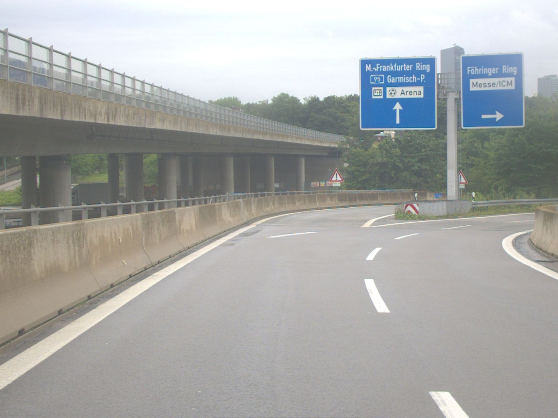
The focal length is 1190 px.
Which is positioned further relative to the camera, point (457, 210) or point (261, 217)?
point (457, 210)

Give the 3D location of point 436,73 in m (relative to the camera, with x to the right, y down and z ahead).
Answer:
(9.35, -8.03, 71.00)

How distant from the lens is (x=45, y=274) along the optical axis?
13.2 metres

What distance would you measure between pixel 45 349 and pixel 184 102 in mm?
44605

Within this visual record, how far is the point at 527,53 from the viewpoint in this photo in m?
69.1

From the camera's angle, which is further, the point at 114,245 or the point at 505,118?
the point at 505,118

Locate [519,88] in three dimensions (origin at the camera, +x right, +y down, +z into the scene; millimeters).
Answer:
(13977, -6980, 69325)

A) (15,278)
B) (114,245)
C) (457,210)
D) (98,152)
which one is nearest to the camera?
(15,278)

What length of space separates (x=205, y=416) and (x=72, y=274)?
22.8ft

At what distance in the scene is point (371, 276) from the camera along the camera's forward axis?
69.9 feet

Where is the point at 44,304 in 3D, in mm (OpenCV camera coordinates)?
(-2510, 1015, 12826)

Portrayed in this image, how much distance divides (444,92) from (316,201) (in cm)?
1307

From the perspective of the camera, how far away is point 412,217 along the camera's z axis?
62561 millimetres

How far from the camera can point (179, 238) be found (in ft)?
87.6

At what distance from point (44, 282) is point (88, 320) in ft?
3.17

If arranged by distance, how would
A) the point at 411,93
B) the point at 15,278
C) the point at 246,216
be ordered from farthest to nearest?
the point at 411,93 → the point at 246,216 → the point at 15,278

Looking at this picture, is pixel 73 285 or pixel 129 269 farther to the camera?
pixel 129 269

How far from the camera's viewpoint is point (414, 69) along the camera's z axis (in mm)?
71417

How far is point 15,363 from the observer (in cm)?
1042

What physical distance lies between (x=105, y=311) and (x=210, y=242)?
1750 centimetres

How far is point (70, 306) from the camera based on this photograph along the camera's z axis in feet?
45.6

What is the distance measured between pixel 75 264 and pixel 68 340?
10.2 feet

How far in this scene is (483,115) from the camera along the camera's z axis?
230ft
